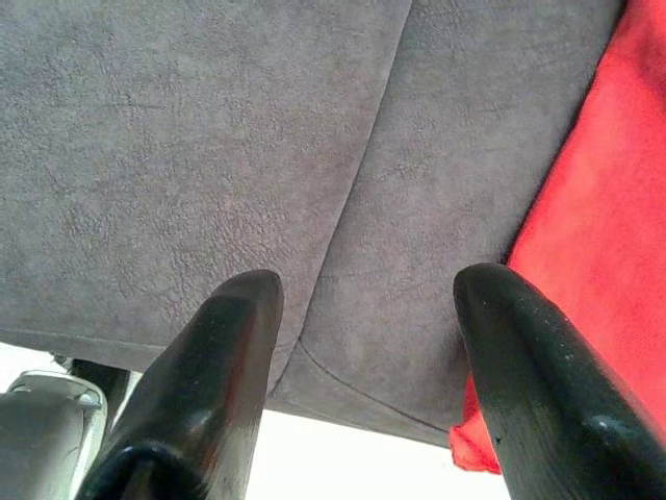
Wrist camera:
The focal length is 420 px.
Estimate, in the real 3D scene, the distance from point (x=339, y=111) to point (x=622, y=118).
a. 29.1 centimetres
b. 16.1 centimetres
b

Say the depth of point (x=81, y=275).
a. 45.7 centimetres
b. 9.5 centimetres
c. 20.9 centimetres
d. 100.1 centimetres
c

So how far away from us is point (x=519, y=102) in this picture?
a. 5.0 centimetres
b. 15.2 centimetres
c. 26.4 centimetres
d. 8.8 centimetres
c

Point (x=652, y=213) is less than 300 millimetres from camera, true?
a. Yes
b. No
a

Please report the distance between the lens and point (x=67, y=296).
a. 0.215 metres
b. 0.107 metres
a

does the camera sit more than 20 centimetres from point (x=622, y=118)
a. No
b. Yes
b

